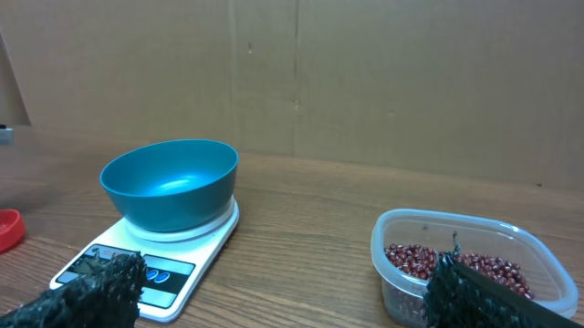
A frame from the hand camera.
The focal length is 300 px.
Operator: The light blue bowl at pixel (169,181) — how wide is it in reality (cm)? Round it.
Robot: around 14 cm
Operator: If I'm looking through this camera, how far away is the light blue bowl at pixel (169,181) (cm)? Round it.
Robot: around 45 cm
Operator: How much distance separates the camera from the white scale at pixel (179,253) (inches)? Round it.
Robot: around 13 in
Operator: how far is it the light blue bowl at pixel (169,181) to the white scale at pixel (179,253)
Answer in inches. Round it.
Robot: around 6 in
